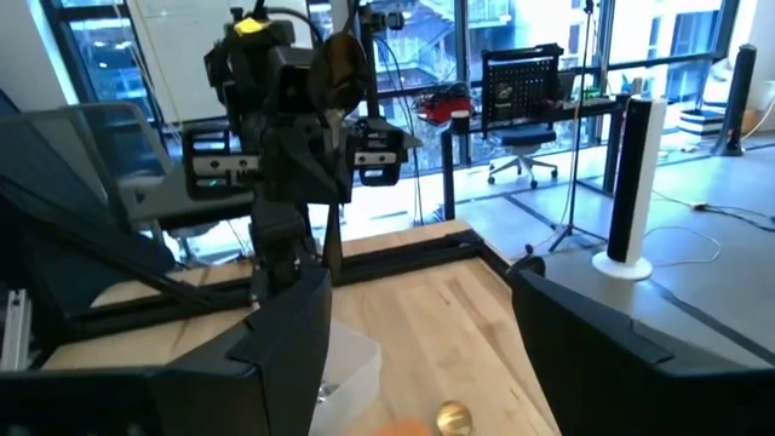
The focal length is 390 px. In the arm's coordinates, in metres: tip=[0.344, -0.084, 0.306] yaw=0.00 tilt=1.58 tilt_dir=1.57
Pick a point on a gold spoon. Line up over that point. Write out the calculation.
Gold spoon: pixel (453, 417)
Going straight down, the gripper lands: below the image
Gap right in the image ≈ 0.029 m
Gap up in the image ≈ 0.223 m
Image right, in the arm's axes = (cos(yaw), sin(yaw)) = (cos(0.00), sin(0.00)) = (1.000, 0.000)
Image up, in the arm's axes = (-sin(yaw), cos(yaw)) = (0.000, 1.000)
Move = gap right * image right + gap up * image up = 0.029 * (1.000, 0.000) + 0.223 * (0.000, 1.000) = (0.029, 0.223) m
Goal = tip + move = (0.344, -0.084) + (0.029, 0.223) = (0.373, 0.139) m
Length of the move = sqrt(0.029^2 + 0.223^2) = 0.225 m
Already lined up (within 0.02 m)? 0.225 >= 0.02, so no
